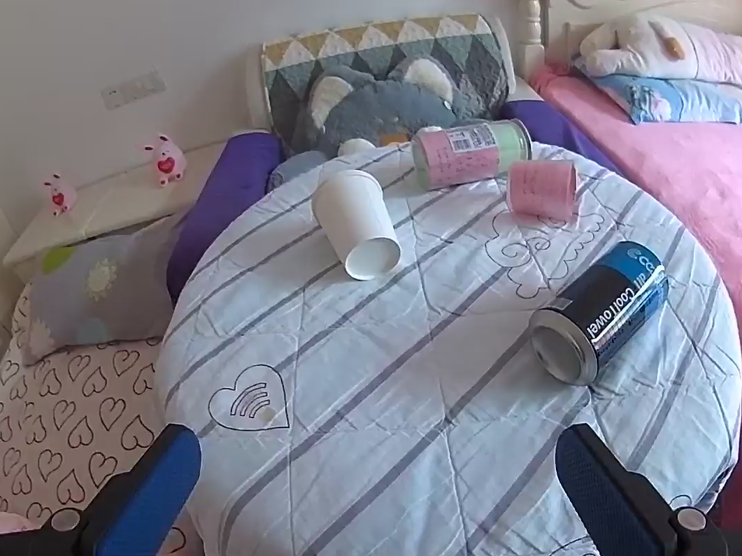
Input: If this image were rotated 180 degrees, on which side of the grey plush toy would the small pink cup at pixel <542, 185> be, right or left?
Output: Left
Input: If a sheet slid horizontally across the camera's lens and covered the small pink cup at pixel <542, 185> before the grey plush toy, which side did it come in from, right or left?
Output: Right
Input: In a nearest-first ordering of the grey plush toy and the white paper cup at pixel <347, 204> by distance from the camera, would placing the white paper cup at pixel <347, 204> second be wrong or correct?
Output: Wrong
